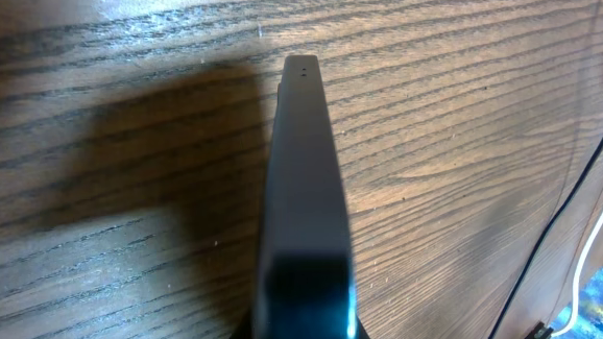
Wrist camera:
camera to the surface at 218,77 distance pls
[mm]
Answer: 96 millimeters
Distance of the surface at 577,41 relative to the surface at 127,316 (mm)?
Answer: 315 millimeters
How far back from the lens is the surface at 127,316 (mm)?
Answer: 105 millimeters
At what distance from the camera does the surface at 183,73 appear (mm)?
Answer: 90 millimeters
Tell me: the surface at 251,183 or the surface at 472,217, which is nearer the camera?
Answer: The surface at 251,183
